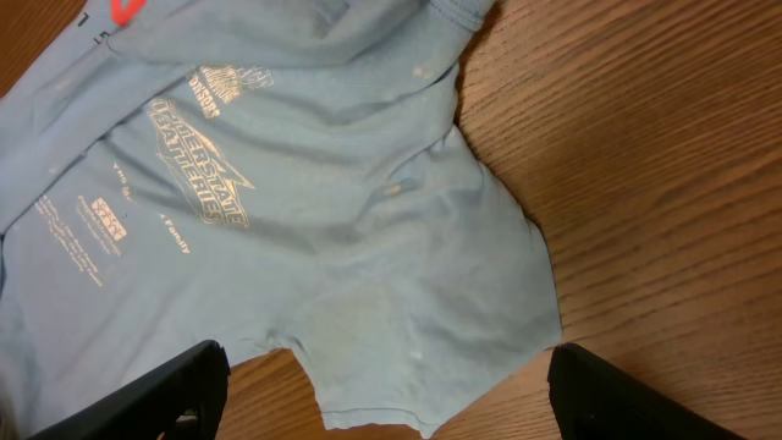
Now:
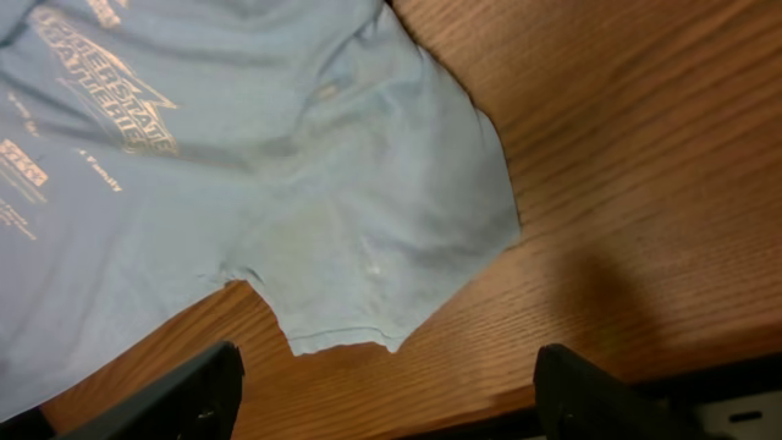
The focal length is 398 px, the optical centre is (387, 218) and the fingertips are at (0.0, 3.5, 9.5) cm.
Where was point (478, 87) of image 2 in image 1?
[530, 200]
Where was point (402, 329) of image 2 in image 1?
[437, 416]
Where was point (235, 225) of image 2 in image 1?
[287, 297]
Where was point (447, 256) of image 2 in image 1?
[489, 350]
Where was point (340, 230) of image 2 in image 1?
[387, 313]
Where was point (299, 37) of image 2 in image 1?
[375, 143]
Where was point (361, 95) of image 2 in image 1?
[423, 197]
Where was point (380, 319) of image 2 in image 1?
[416, 403]
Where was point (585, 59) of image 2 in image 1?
[631, 185]
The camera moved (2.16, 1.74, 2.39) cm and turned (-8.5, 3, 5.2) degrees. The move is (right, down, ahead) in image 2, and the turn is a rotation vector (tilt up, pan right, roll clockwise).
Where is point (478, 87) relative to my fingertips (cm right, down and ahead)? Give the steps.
In image 1: (530, 200)
Lens distortion: small
Without the rotation = (530, 200) rotated by (8.5, -3, -5.2) degrees = (505, 129)
Disparity in y = 129 - 87 = 42 px
Pixels from centre = 129 - 218 = -89 px
Depth = (focal length * move down - pixels from centre * move ahead) / disparity = (398 * 1.74 - (-89) * 2.39) / 42 = (692.52 - (-212.71)) / 42 = 905.23 / 42 = 21.6 cm
Right of the camera = (x - centre x) * depth / focal length = (478 - 387) * 21.6 / 398 = 4.9 cm
Down from the camera = (y - centre y) * depth / focal length = (87 - 218) * 21.6 / 398 = -7.1 cm
Offset = (right, down, depth) - fingertips = (4.9, -7.1, 21.6) - (0.0, 3.5, 9.5) = (4.9, -10.6, 12.1) cm
Between the fingers? no
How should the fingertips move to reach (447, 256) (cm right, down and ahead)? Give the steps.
In image 1: (489, 350)
Lens distortion: small
Without the rotation = (489, 350) rotated by (8.5, -3, -5.2) degrees = (472, 278)
Disparity in x = 472 - 447 = 25 px
Pixels from centre = 472 - 387 = 85 px
Depth = (focal length * move right - pixels from centre * move ahead) / disparity = (398 * 2.16 - 85 * 2.39) / 25 = (859.68 - 203.15) / 25 = 656.53 / 25 = 26.3 cm
Right of the camera = (x - centre x) * depth / focal length = (447 - 387) * 26.3 / 398 = 4.0 cm
Down from the camera = (y - centre y) * depth / focal length = (256 - 218) * 26.3 / 398 = 2.5 cm
Offset = (right, down, depth) - fingertips = (4.0, 2.5, 26.3) - (0.0, 3.5, 9.5) = (4.0, -1.0, 16.8) cm
Between the fingers? no
